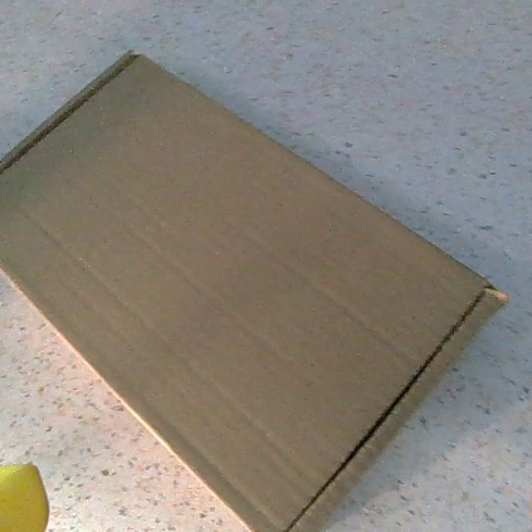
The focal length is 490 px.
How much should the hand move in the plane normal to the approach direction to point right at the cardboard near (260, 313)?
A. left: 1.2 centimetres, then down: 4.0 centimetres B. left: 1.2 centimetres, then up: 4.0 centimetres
A

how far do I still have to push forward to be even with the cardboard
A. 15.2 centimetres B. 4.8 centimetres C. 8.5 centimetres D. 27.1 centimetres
A

